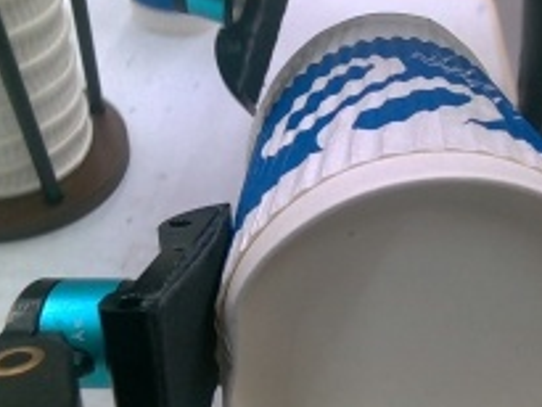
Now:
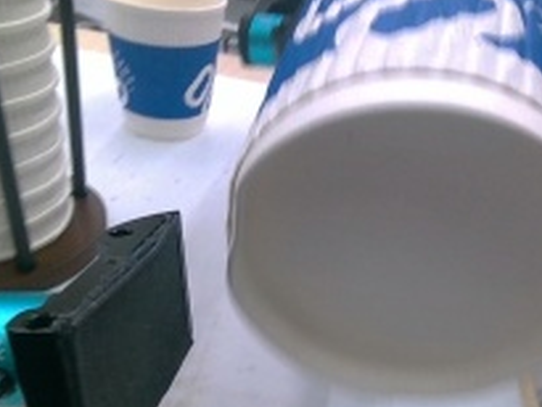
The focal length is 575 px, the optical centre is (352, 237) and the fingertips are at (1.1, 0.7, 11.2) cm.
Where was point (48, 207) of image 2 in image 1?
[68, 134]
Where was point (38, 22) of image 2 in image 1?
out of view
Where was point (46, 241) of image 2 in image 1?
[70, 169]
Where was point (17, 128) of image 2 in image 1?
[26, 57]
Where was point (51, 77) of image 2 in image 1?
out of view
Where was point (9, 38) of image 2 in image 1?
out of view
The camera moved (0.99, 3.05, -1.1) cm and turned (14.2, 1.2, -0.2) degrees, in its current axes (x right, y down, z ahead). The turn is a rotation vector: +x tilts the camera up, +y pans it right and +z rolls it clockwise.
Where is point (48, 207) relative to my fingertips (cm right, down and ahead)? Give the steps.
In image 1: (68, 134)
Lens distortion: small
With the camera's turn undone = (68, 134) rotated by (-14.2, -1.2, 0.2) degrees = (57, 276)
Parallax in y = 276 - 207 = 69 px
Pixels from centre = 276 - 237 = 39 px
Depth = (focal length · move down - pixels from centre · move ahead) / parallax = (575 · 3.05 - 39 · (-1.1)) / 69 = (1753.75 - (-42.9)) / 69 = 1796.65 / 69 = 26.0 cm
Right of the camera = (x - centre x) · depth / focal length = (48 - 352) · 26.0 / 575 = -13.7 cm
Down from the camera = (y - centre y) · depth / focal length = (207 - 237) · 26.0 / 575 = -1.4 cm
From the fingertips = (right, down, depth) - fingertips = (-13.7, -1.4, 26.0) - (1.1, 0.7, 11.2) = (-14.8, -2.1, 14.8) cm
Is that point where the fingertips would close? no
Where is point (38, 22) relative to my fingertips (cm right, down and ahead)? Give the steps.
In image 1: out of view, so can't triangulate
Depth ≈ 22.6 cm
Right of the camera ≈ -12.5 cm
Down from the camera ≈ -8.6 cm
From the fingertips = (right, down, depth) - fingertips = (-12.5, -8.6, 22.6) - (1.1, 0.7, 11.2) = (-13.6, -9.3, 11.4) cm
Is that point where the fingertips would close? no
